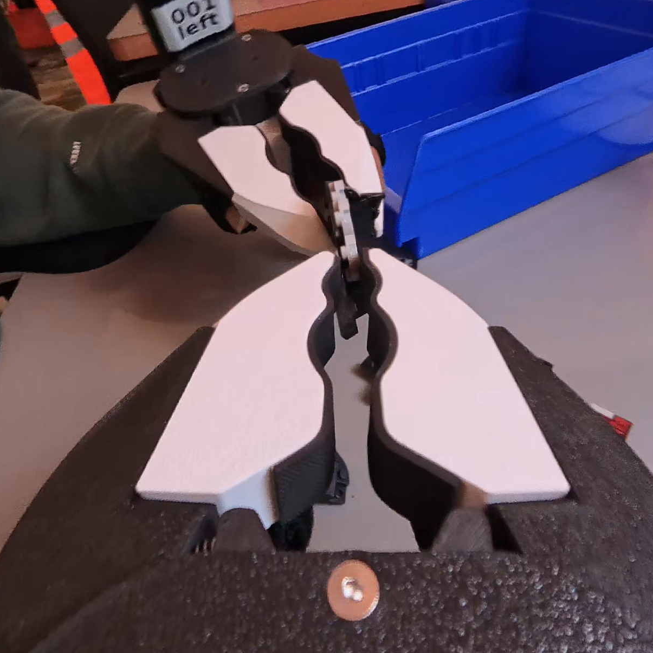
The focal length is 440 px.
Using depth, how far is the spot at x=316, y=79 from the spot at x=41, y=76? About 422.5 cm
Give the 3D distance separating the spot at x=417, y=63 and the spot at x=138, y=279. About 33.2 cm
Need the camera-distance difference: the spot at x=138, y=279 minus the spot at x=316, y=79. About 14.1 cm
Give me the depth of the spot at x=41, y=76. About 333.5 cm
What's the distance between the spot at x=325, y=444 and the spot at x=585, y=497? About 3.9 cm
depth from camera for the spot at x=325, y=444 About 7.4 cm
